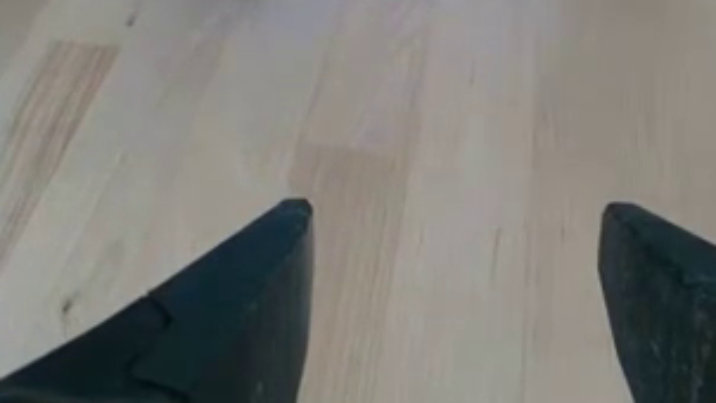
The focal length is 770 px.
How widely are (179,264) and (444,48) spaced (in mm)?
150

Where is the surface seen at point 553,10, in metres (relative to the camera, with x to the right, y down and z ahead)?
(0.093, -0.091, 0.354)

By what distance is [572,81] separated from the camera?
32.9cm

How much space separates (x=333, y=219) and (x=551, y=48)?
131 millimetres

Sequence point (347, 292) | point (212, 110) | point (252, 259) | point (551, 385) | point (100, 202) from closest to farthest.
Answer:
point (252, 259)
point (551, 385)
point (347, 292)
point (100, 202)
point (212, 110)

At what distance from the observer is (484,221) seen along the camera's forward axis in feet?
0.953

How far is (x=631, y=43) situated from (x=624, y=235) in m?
0.272

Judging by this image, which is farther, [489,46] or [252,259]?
[489,46]

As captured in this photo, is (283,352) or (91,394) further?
(283,352)

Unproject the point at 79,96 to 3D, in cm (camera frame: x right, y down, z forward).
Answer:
(-12.1, -4.7, 33.5)

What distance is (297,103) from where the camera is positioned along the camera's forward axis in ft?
1.077

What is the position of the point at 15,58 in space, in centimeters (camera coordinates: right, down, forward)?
(-15.6, -6.6, 35.0)

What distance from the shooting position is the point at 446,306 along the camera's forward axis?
0.272 meters

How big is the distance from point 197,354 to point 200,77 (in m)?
0.285

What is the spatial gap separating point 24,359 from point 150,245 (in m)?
0.056

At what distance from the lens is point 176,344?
0.069m

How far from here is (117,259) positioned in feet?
0.946

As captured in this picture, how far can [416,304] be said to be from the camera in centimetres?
27.3

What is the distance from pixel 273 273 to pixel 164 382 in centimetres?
2.5

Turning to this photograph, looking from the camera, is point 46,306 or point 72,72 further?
point 72,72

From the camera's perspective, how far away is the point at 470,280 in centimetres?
27.8

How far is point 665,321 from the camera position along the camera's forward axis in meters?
0.085

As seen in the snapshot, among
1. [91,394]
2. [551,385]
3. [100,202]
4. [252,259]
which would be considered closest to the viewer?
[91,394]
